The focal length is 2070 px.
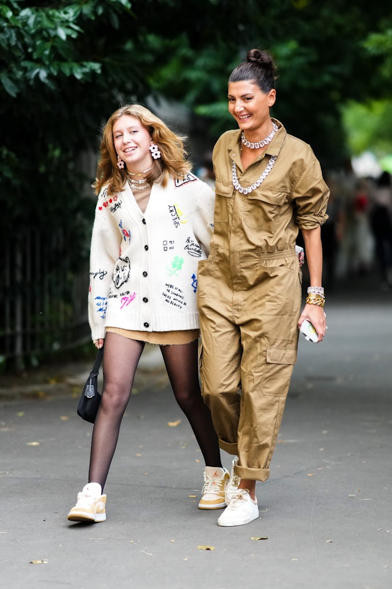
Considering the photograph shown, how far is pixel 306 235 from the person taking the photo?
9109 millimetres

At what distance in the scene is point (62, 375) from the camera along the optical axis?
18.5 metres

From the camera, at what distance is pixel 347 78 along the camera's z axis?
136 feet

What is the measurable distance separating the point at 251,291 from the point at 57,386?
27.5 feet

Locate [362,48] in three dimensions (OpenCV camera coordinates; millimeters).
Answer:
(3024, -4441, 37406)

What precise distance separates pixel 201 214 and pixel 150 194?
249mm

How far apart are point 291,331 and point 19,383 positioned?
8823mm

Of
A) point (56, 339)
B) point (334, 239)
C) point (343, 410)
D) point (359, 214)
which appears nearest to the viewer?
point (343, 410)

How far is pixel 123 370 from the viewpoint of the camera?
9422 mm

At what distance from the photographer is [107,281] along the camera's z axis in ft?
32.1

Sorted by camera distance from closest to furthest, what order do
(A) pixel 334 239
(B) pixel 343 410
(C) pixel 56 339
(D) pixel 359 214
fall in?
(B) pixel 343 410 → (C) pixel 56 339 → (A) pixel 334 239 → (D) pixel 359 214

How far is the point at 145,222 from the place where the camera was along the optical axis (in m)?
9.46

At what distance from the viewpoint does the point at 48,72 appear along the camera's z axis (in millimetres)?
13195

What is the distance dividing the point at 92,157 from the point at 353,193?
793 inches

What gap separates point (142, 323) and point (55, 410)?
5849 millimetres

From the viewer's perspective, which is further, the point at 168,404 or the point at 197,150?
the point at 197,150

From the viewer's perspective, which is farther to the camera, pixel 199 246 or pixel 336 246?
pixel 336 246

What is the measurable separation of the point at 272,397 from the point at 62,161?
9.31 meters

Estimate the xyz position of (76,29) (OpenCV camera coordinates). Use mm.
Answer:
(-757, -1670, 13039)

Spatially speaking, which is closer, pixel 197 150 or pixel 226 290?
pixel 226 290

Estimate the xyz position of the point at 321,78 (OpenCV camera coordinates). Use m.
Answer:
(2.32, -4.01, 38.34)

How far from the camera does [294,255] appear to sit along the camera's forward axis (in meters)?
9.15

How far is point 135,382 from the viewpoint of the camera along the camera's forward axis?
18.0 m
